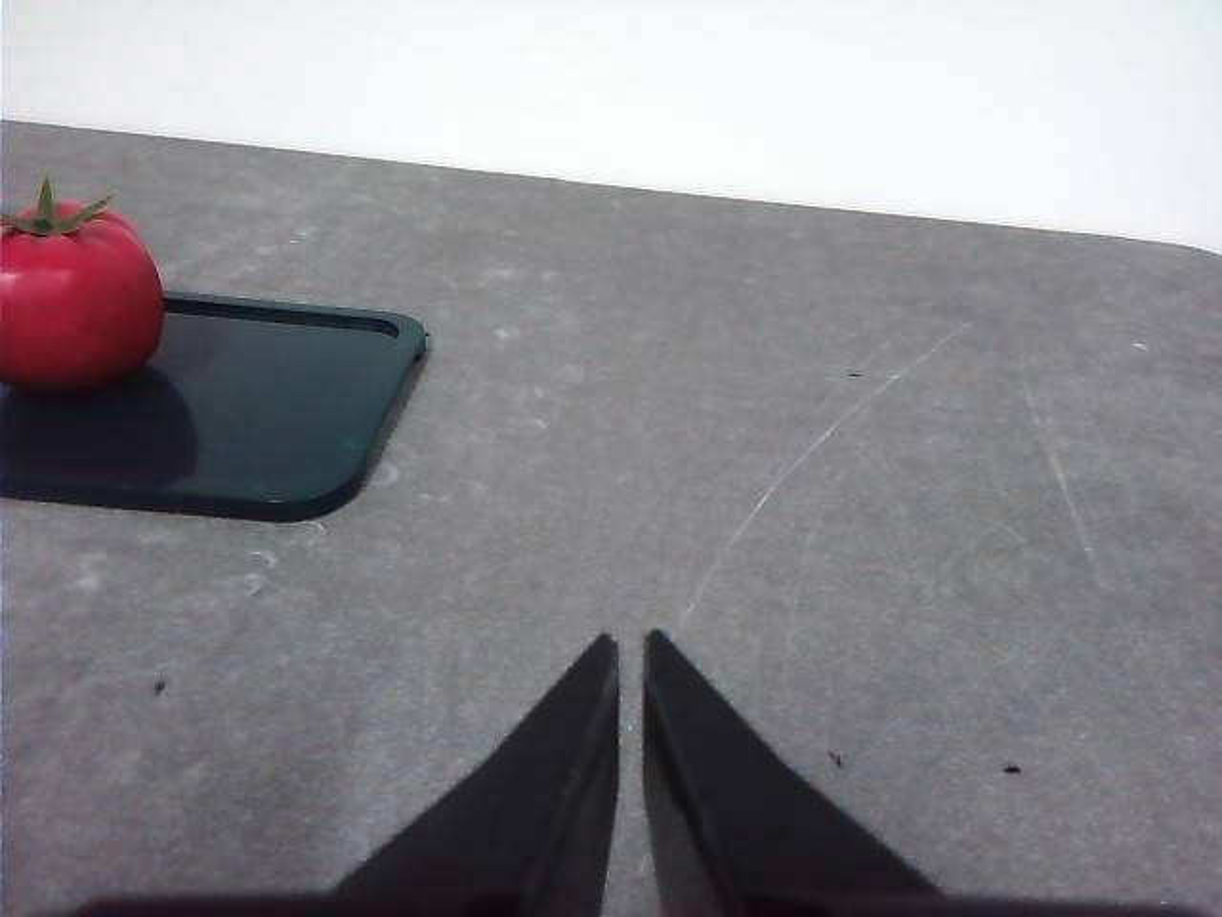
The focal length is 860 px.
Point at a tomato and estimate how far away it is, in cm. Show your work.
Location: (83, 310)
Edge pixels: (82, 205), (82, 388)
Apparent size = 388 − 205 = 183 px
Actual size ≈ 7.5 cm
Distance = focal length × actual size ÷ apparent size = 860 × 7.5 ÷ 183 = 35.2 cm
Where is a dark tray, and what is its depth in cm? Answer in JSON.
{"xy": [260, 411], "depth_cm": 36.2}
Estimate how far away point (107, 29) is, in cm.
63.3
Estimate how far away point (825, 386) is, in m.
0.447
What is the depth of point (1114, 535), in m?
0.363
